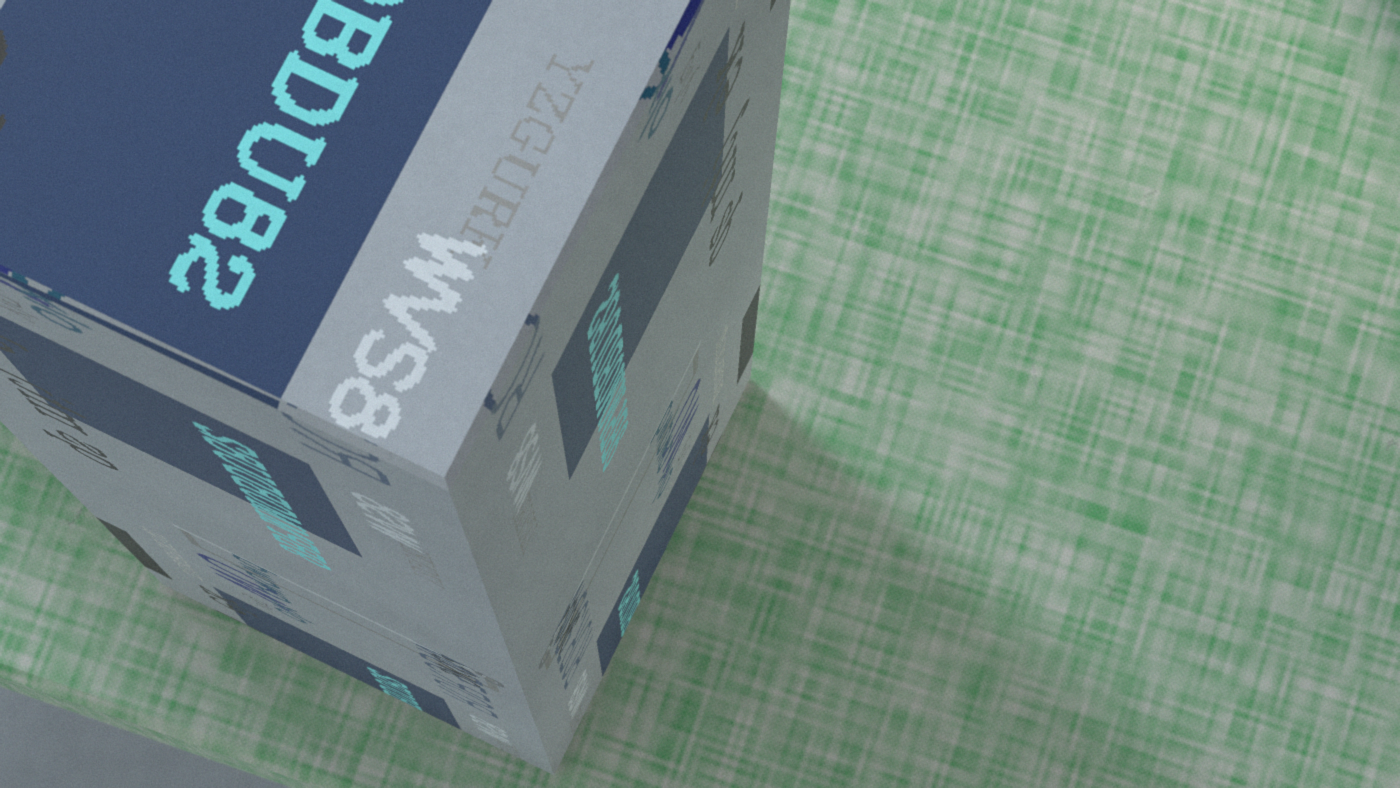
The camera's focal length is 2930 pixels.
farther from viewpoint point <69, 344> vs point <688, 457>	point <688, 457>
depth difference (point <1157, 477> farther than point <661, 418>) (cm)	9.7
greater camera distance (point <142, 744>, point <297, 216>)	point <142, 744>
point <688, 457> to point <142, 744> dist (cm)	74.3
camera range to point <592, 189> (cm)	25.0
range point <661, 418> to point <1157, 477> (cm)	12.5
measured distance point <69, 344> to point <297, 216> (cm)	3.1
